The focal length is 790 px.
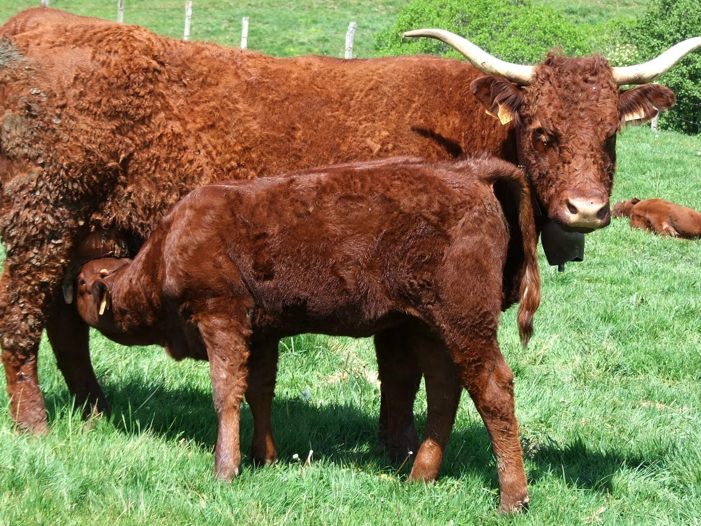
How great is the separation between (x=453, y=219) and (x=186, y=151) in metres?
1.83

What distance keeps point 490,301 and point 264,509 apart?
162 centimetres

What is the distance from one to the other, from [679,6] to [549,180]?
33.8 m

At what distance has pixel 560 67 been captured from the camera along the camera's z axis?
16.4 feet

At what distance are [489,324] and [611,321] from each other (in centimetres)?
389

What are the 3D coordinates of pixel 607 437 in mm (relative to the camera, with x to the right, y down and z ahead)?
(1717, 1170, 5283)

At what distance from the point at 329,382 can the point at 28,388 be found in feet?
7.28

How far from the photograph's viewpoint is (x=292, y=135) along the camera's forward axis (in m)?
5.14

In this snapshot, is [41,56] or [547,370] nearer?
[41,56]

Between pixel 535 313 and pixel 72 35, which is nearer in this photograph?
pixel 72 35

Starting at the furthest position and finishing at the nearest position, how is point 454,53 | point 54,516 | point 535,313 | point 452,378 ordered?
point 454,53 > point 535,313 > point 452,378 > point 54,516

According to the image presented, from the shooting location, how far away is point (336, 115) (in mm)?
5195

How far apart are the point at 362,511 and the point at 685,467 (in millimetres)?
2078

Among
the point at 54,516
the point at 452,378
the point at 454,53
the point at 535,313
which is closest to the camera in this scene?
the point at 54,516

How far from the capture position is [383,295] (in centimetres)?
435

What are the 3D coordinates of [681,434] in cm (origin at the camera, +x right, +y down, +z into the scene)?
(220, 114, 526)

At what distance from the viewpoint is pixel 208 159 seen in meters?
5.07

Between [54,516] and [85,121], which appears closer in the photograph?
[54,516]

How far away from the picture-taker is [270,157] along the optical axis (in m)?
5.12

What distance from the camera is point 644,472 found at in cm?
477

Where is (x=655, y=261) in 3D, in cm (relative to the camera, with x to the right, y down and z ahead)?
(406, -2, 1051)

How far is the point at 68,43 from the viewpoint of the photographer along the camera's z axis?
16.6 feet

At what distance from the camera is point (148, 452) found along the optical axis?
174 inches
